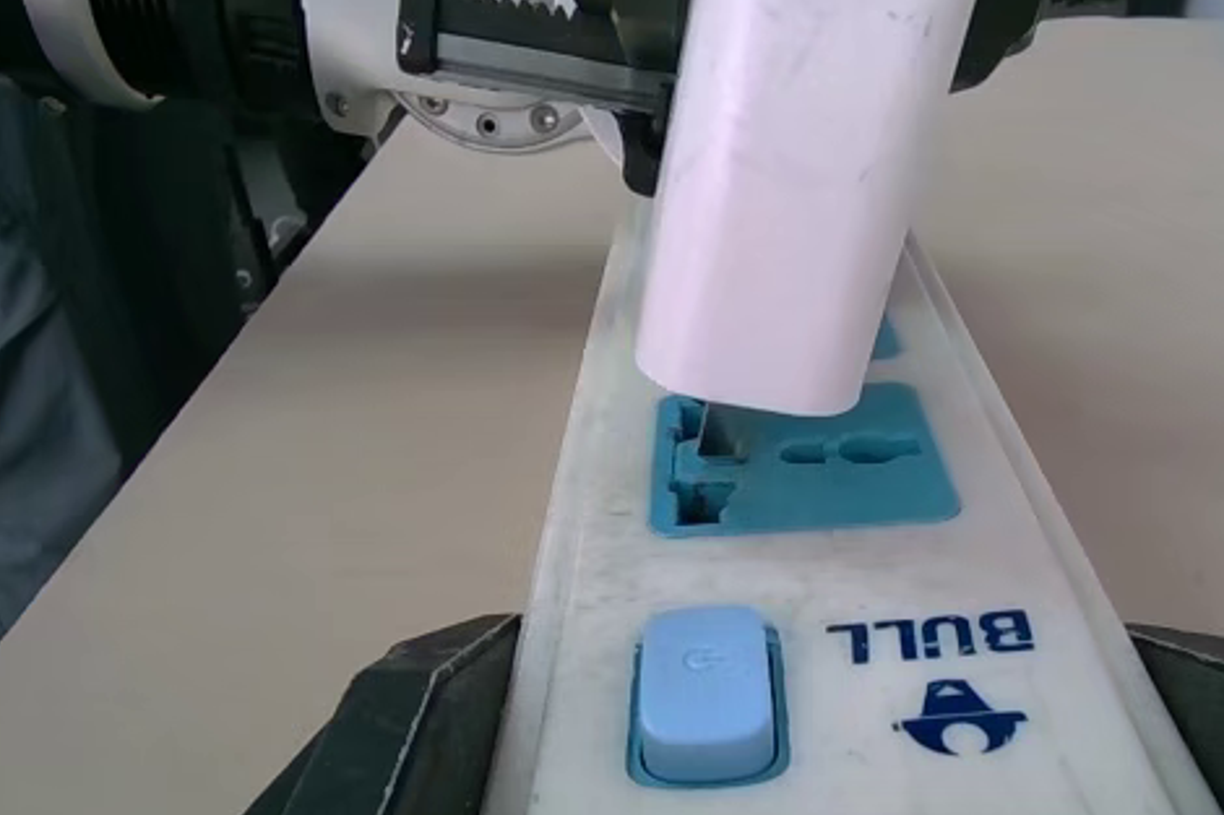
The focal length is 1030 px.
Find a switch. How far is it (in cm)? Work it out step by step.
Position in the image: (707, 727)
Opposite edges: (636, 696), (772, 696)
Span in pixels = 772 − 636 = 136 px
Physical span ≈ 1.1 cm
Distance = focal length × physical span ÷ span in pixels = 1030 × 1.1 ÷ 136 = 8.3 cm
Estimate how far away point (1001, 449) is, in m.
0.116
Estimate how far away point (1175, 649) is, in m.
0.085
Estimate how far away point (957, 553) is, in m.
0.099
